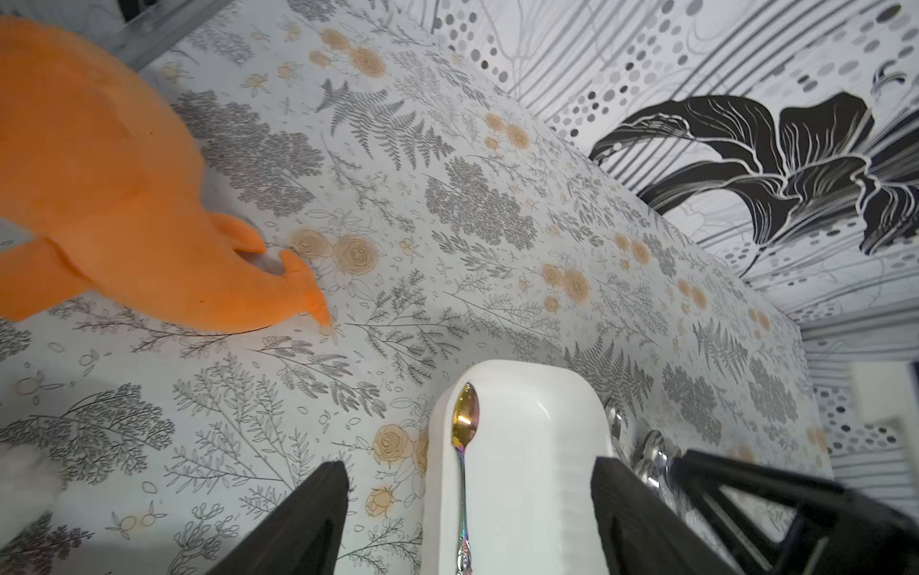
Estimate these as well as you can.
The horizontal offset in the image from the tool tip to the orange plush toy is 19.6 centimeters left.
The spoon @ (470, 420) lies roughly 20.5 centimeters from the fingertips.
The along-axis distance from the fingertips to the orange plush toy works out to 12.3 centimeters.
